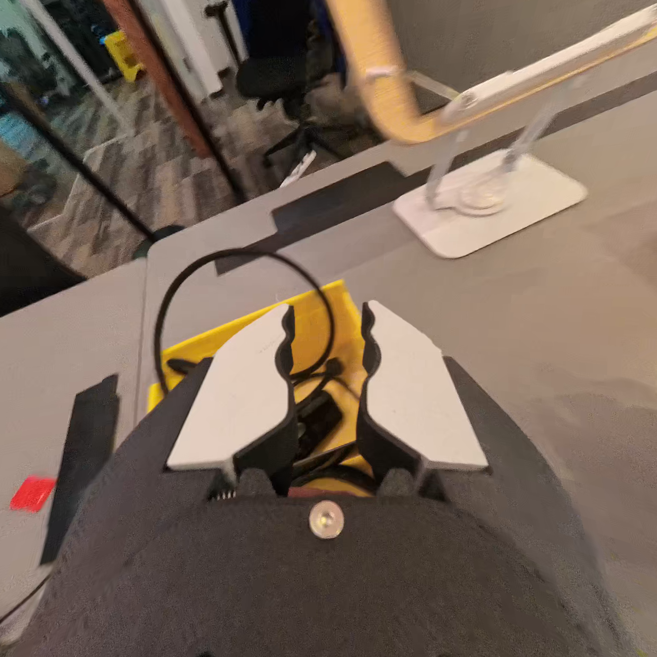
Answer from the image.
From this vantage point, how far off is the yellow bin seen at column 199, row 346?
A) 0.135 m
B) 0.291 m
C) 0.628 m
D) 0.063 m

B

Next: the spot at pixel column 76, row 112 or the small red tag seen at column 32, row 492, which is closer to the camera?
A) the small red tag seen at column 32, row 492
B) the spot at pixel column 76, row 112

A

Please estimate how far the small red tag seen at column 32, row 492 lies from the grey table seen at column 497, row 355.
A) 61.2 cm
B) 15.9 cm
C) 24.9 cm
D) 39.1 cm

A

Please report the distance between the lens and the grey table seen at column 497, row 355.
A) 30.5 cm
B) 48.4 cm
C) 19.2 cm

A

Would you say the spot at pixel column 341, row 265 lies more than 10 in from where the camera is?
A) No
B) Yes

B

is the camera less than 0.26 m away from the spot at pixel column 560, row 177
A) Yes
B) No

B

